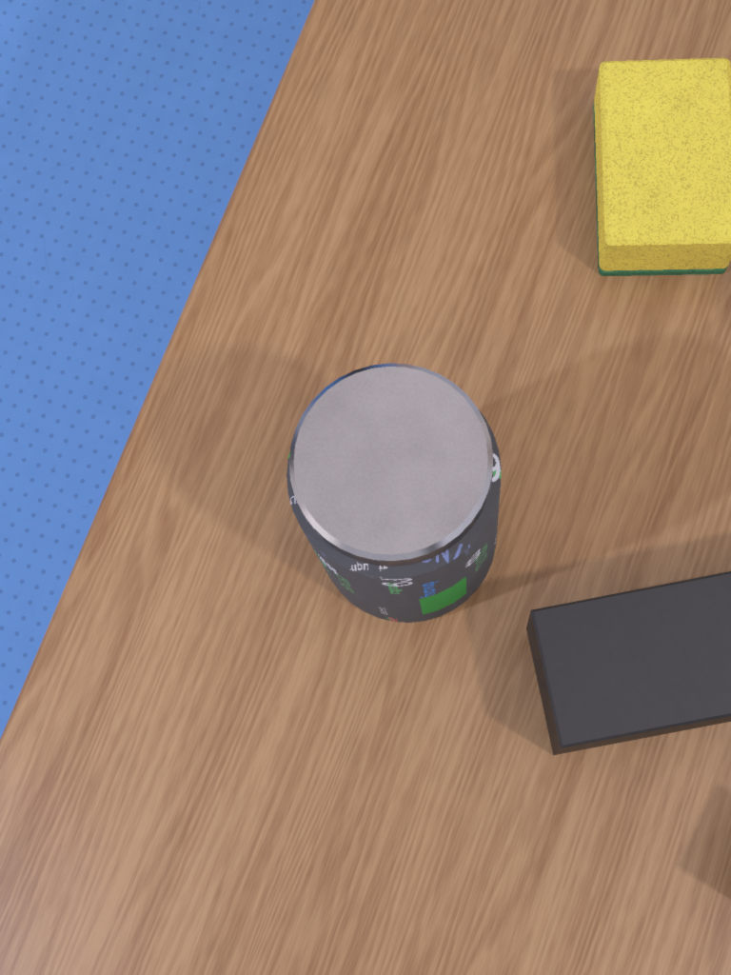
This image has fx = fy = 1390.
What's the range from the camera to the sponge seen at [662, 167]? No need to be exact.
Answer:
64 cm
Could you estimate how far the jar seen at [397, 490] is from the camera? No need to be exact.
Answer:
51 cm
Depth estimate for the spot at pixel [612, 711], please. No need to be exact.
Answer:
57 cm
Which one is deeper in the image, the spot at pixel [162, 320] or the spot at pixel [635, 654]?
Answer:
the spot at pixel [162, 320]
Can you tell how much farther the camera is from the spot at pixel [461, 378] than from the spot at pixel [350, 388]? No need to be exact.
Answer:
15 cm
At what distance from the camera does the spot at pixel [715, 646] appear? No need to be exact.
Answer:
57 cm
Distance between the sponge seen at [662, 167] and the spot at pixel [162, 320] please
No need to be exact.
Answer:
104 cm
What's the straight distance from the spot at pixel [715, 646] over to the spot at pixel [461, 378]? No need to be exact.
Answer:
18 cm
